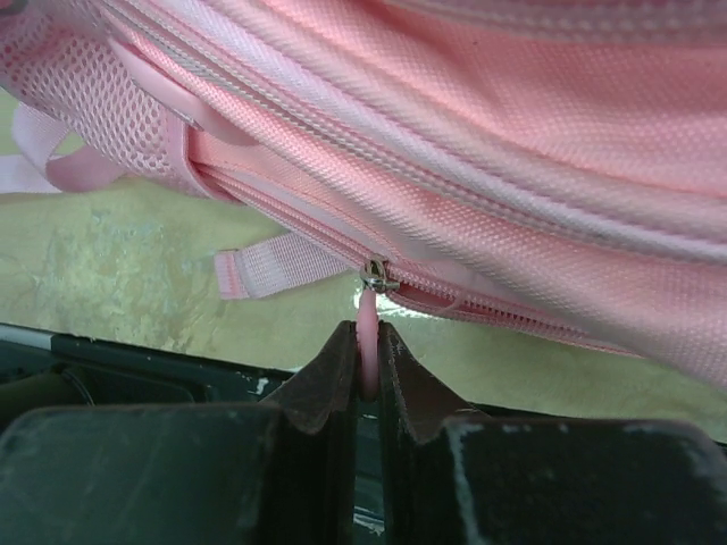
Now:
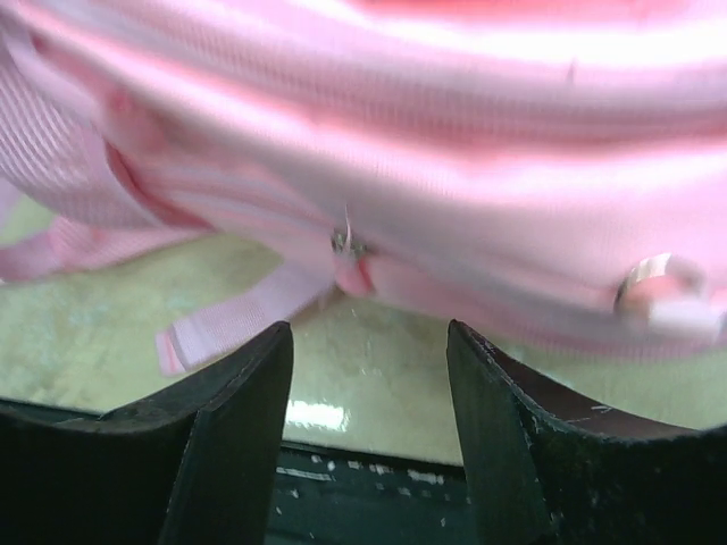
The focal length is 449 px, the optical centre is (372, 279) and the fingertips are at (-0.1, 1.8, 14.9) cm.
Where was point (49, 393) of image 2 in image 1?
[177, 342]
